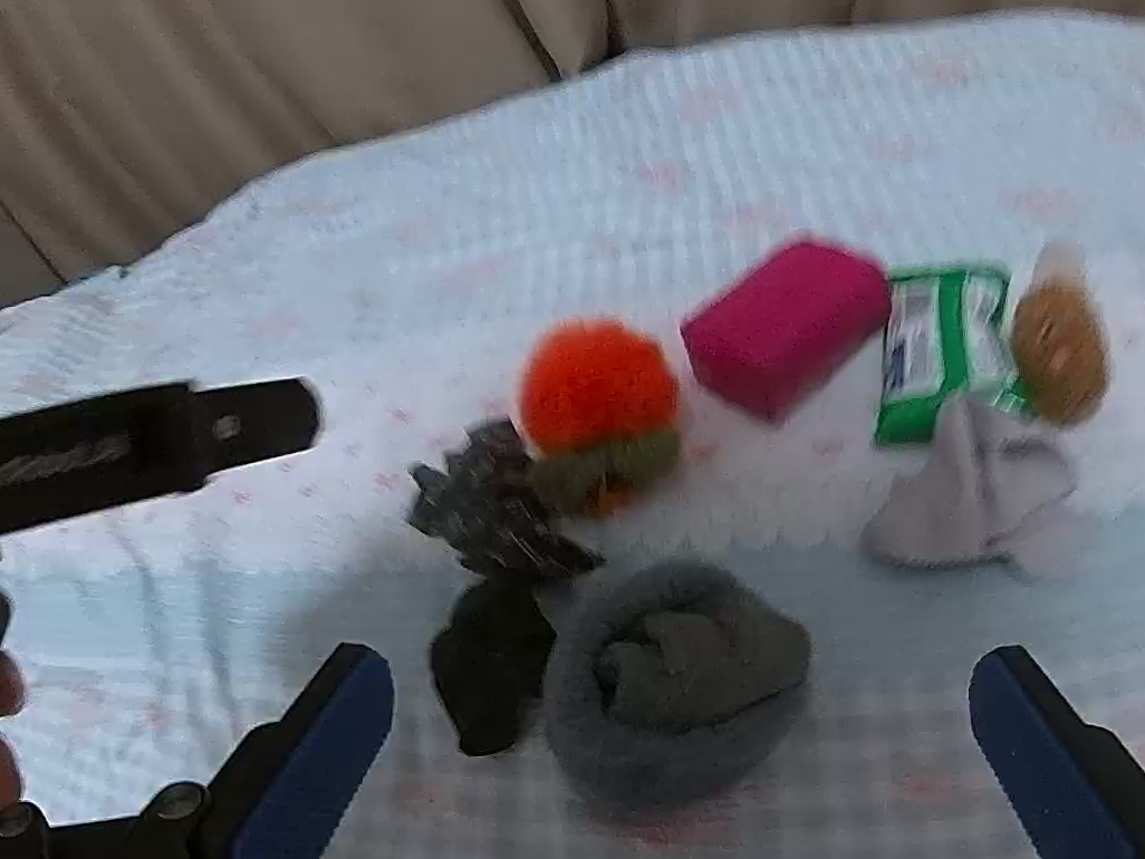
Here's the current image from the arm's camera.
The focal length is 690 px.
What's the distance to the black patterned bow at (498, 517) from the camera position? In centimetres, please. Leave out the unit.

28.9

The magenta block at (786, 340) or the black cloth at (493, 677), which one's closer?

black cloth

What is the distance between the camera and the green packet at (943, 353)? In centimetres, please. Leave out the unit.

29.7

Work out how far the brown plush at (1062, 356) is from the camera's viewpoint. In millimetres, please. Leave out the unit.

268

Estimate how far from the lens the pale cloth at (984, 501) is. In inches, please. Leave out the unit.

10.5

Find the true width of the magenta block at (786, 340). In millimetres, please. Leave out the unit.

65

